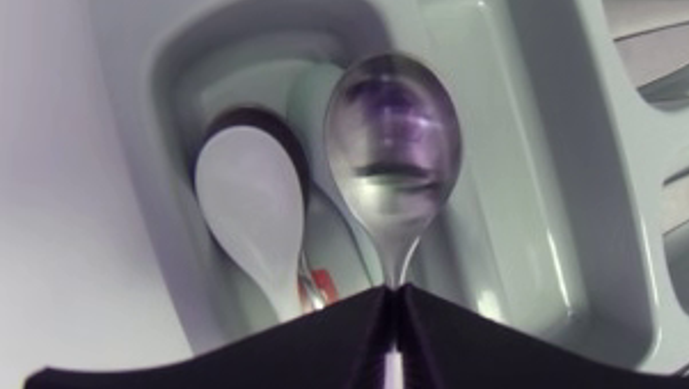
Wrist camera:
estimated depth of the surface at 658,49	6.5 inches
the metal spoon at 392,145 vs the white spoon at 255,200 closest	the metal spoon
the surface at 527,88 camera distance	5.8 inches
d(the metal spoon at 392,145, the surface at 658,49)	5.4 inches
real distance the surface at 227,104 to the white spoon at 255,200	1.1 inches
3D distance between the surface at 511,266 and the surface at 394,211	2.7 inches
